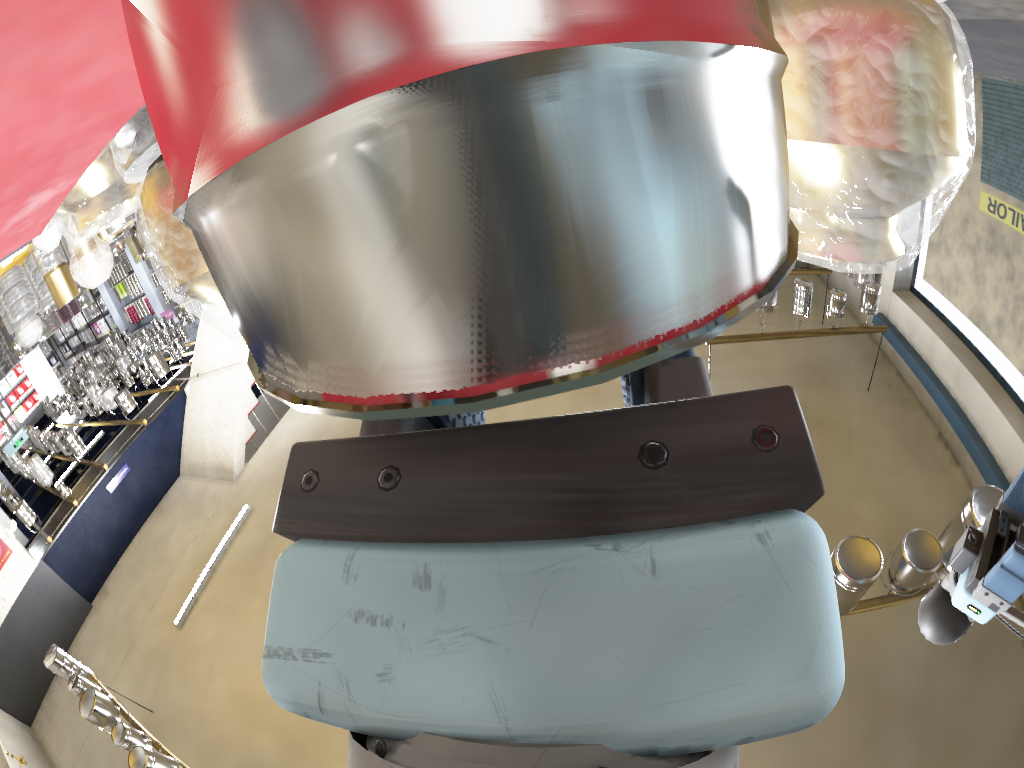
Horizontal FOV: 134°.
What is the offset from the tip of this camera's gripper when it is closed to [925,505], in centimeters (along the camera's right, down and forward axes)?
(243.0, 74.8, 155.3)

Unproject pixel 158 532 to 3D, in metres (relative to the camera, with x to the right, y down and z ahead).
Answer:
(-3.426, 1.439, 3.086)

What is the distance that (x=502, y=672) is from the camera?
0.049m

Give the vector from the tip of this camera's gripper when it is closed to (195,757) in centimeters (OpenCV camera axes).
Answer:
(-185.1, 220.7, 125.0)

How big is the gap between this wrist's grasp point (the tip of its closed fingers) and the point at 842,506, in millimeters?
2708

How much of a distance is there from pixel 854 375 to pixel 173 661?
5.470 m

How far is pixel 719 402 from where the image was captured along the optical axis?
6.3cm

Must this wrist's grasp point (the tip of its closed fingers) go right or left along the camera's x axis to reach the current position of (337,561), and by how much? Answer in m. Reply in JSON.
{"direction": "left", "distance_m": 0.037}

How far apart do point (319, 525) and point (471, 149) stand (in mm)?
66

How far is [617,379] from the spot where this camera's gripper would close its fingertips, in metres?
3.395

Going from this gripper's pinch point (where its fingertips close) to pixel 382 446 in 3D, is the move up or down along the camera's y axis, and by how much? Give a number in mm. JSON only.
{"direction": "down", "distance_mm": 43}

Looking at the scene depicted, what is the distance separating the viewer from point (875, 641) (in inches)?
50.54

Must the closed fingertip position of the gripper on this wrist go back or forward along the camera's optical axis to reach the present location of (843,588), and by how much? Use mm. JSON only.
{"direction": "forward", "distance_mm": 766}

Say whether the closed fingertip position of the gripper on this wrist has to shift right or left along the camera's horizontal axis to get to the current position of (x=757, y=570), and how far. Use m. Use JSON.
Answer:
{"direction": "right", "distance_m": 0.024}

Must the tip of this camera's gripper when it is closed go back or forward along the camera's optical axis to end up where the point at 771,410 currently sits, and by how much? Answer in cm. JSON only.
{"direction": "back", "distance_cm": 6.7}

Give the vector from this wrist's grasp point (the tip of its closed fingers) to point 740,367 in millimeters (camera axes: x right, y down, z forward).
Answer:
(1809, -99, 3022)

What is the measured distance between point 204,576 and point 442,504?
12.127 ft

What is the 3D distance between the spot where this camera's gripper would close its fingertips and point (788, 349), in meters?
3.830

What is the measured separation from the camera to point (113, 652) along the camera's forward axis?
6.451 feet

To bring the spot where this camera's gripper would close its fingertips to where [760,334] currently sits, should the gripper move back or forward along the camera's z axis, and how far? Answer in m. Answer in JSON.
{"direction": "forward", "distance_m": 2.371}
